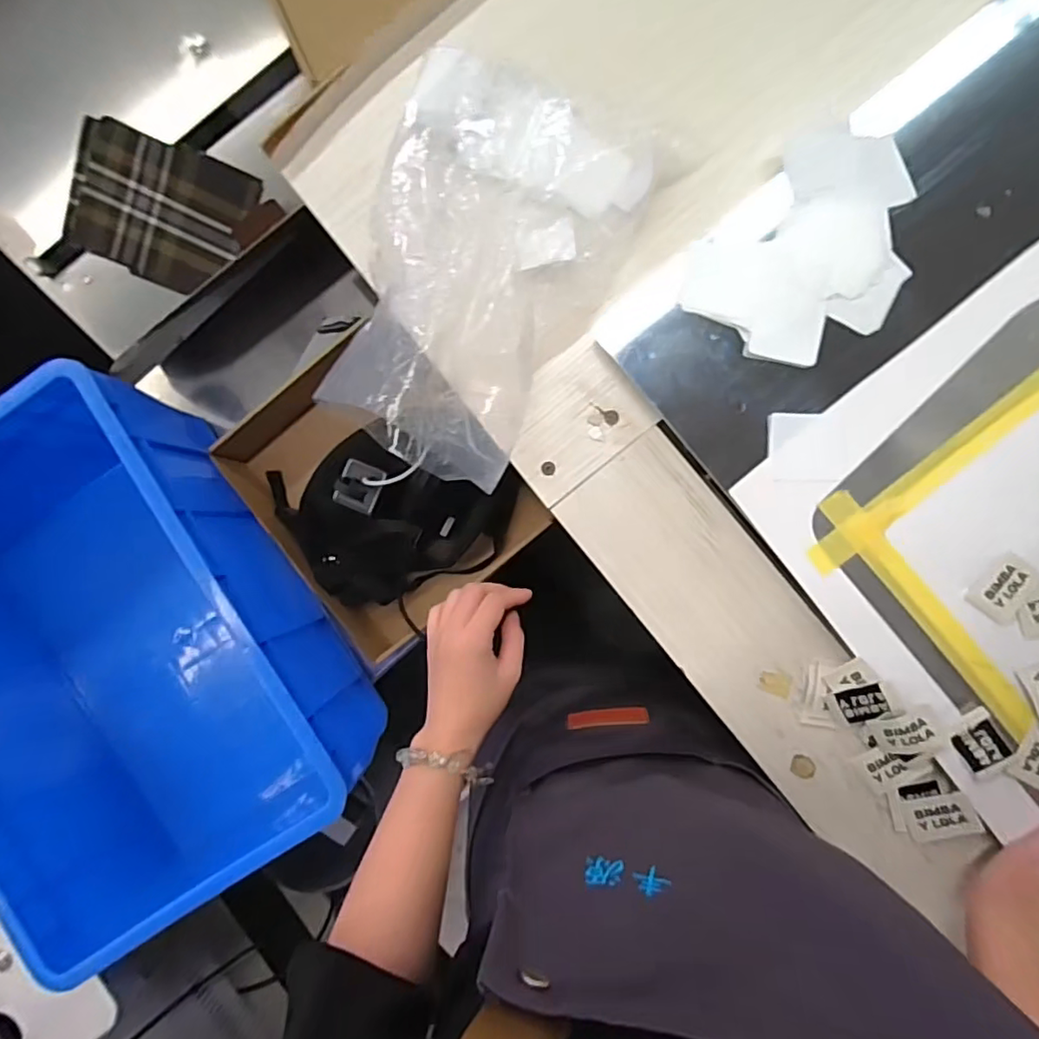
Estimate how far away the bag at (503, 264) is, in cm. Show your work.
Endpoints: (557, 92), (390, 451)
True span: about 30.9 cm
Span in pixels = sqrt((557 - 390)^2 + (451 - 92)^2) = 396 px
Focal length: about 590 px
Distance from the camera = focal length * true span / span in pixels = 590 * 30.9 / 396 = 46.0 cm
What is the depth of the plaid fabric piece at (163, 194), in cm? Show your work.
Endpoints: (71, 179), (241, 245)
True span: about 21.7 cm
Span in pixels = sqrt((241 - 71)^2 + (245 - 179)^2) = 182 px
Distance from the camera = focal length * true span / span in pixels = 590 * 21.7 / 182 = 70.3 cm
